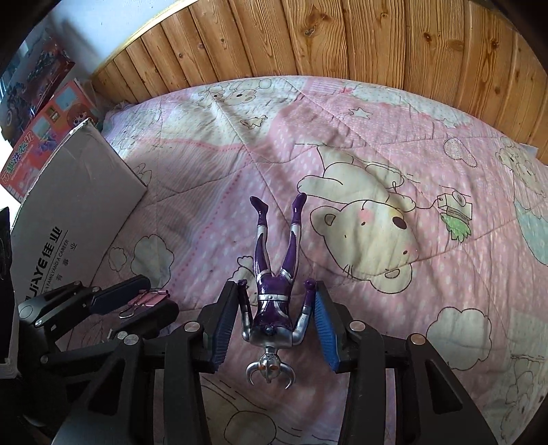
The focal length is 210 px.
Measure the straight-line distance from the spot at pixel x=161, y=148 to the clip located at x=147, y=298. Answer in a sentence.
The distance separating the spot at pixel x=161, y=148 and the clip located at x=147, y=298 is roughly 23 cm.
Who's farther from the camera here, the spot at pixel x=166, y=370 or the clip located at x=147, y=298? Answer in a sentence.
Between the clip located at x=147, y=298 and the spot at pixel x=166, y=370, the one that lies farther from the camera is the clip located at x=147, y=298.
Guess how far the spot at pixel x=125, y=272 is from the lens. Answer in a sentence.
The spot at pixel x=125, y=272 appears at a camera distance of 17 cm.
What is the depth value of the spot at pixel x=217, y=296? Answer in a sentence.
In camera coordinates, the spot at pixel x=217, y=296 has a depth of 14 cm.
In the actual world, the spot at pixel x=217, y=296 is how far from the spot at pixel x=172, y=374? Answer in a sentence.
distance from the spot at pixel x=217, y=296 to the spot at pixel x=172, y=374 is roughly 9 cm
The spot at pixel x=161, y=148 or the spot at pixel x=289, y=169, farther from camera? Answer in a sentence.
Of the pair the spot at pixel x=161, y=148 and the spot at pixel x=289, y=169, the one farther out is the spot at pixel x=161, y=148.
